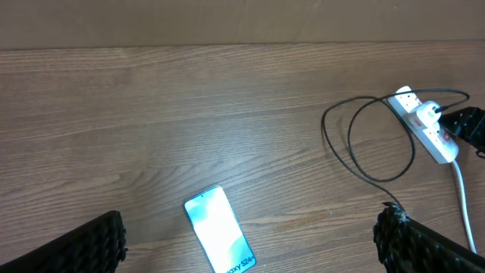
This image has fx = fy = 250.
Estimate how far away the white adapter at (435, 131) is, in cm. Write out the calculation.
Real size ≈ 18.9 cm
Edge pixels: (405, 94), (456, 156)
Size in the image = √((456 − 405)² + (156 − 94)²) = 80 px
Depth = focal length × real size / size in the image = 250 × 18.9 / 80 = 59.1 cm
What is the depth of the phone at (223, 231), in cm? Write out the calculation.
Real size ≈ 7.6 cm
Edge pixels: (200, 243), (239, 224)
Size in the image = √((239 − 200)² + (243 − 224)²) = 43 px
Depth = focal length × real size / size in the image = 250 × 7.6 / 43 = 44.2 cm
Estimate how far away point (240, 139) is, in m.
0.502
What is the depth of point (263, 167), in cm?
49.7
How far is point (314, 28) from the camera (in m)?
0.552
